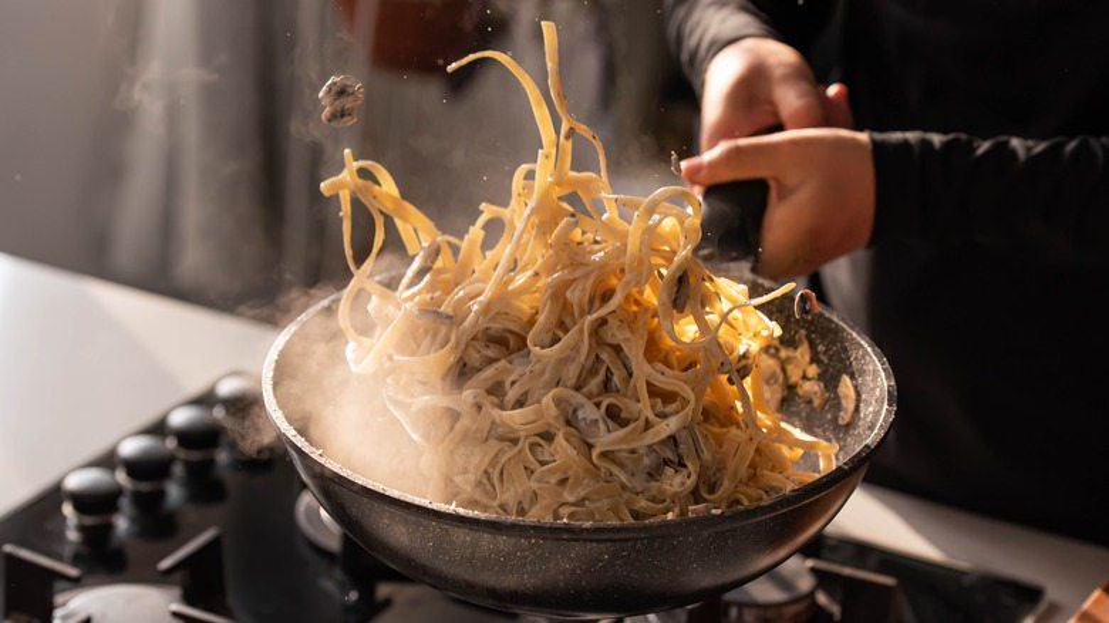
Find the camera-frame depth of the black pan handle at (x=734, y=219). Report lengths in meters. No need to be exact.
approx. 0.94 m
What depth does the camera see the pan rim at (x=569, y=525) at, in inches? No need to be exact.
approx. 29 in
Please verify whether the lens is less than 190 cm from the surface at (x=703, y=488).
yes
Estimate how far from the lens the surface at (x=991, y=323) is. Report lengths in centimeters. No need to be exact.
approx. 120 cm
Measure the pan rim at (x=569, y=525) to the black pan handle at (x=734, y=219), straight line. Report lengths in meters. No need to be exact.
approx. 0.27 m
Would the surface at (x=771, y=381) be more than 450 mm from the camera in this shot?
yes
